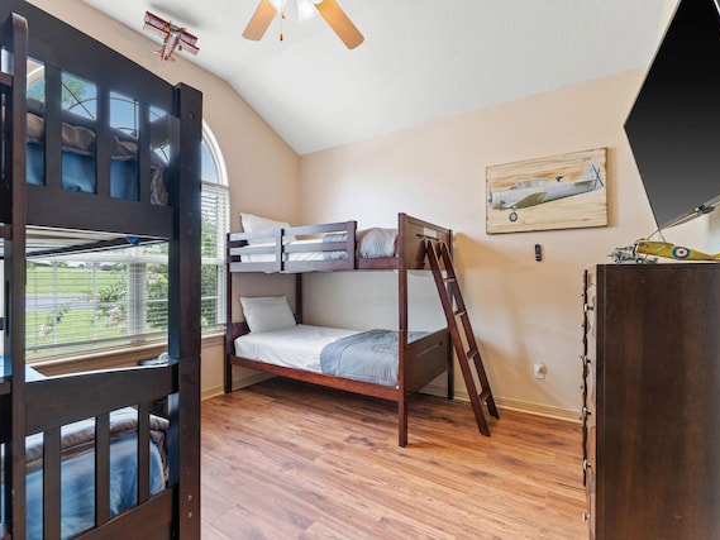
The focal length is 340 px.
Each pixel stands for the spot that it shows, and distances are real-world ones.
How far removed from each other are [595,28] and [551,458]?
9.26ft

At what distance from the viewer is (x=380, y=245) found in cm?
256

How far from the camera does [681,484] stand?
2.85 feet

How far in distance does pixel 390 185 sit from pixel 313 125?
1080 mm

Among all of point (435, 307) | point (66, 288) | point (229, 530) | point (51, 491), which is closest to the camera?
point (51, 491)

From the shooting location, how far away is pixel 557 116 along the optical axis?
2.63 metres

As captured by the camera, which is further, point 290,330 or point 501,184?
point 290,330

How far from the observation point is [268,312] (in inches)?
139

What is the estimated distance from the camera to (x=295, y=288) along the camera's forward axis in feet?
13.3

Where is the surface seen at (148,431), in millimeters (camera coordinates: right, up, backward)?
(-592, -455, -975)

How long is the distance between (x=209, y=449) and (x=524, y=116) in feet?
11.3

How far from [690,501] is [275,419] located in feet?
8.13

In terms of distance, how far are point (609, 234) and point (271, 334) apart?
9.76 ft

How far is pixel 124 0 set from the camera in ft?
7.88

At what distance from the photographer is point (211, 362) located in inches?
128

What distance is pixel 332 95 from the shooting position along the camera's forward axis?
3.21 meters

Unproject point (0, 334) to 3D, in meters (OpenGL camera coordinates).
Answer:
(-2.22, -0.40, -2.18)

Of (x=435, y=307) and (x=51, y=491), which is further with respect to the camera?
(x=435, y=307)

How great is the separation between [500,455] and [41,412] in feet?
7.32

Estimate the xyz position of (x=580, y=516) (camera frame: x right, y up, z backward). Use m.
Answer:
(1.04, -1.16, -1.54)

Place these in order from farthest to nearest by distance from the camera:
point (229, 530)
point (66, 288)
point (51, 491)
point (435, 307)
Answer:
point (435, 307) > point (66, 288) > point (229, 530) > point (51, 491)

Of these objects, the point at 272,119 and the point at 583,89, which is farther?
the point at 272,119

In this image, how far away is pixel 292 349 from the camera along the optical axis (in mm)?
2863
